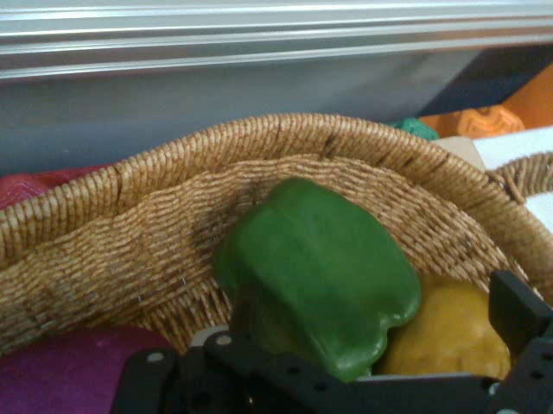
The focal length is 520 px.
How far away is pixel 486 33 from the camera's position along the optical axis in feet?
1.915

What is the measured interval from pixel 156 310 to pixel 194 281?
0.022 m

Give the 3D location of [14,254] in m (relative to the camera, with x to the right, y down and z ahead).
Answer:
(-0.090, 0.016, 0.181)

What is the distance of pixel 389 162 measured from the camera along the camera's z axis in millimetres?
249

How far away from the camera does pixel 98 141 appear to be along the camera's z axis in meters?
0.618

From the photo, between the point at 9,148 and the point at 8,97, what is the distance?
0.308 feet

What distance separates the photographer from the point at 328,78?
69.7 centimetres

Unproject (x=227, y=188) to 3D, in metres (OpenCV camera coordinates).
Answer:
(-0.023, -0.008, 0.240)

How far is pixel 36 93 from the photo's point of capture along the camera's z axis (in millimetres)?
497

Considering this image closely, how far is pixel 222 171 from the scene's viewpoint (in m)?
0.227

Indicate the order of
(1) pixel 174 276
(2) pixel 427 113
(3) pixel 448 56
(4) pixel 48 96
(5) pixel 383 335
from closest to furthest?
(5) pixel 383 335, (1) pixel 174 276, (4) pixel 48 96, (3) pixel 448 56, (2) pixel 427 113

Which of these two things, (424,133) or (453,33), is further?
(424,133)

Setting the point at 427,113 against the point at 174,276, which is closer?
the point at 174,276

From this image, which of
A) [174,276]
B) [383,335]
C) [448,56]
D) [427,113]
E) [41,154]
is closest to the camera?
[383,335]

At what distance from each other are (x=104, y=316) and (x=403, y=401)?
0.160 m

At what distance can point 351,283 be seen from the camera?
20.5 cm

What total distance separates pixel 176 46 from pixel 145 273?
0.238 m

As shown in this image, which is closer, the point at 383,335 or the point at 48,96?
the point at 383,335

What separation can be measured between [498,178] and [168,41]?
0.275m

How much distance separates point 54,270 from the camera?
0.673 ft

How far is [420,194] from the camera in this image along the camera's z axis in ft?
0.863

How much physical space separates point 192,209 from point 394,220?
0.364 feet

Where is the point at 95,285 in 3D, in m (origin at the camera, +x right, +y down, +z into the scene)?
(-0.077, 0.034, 0.224)
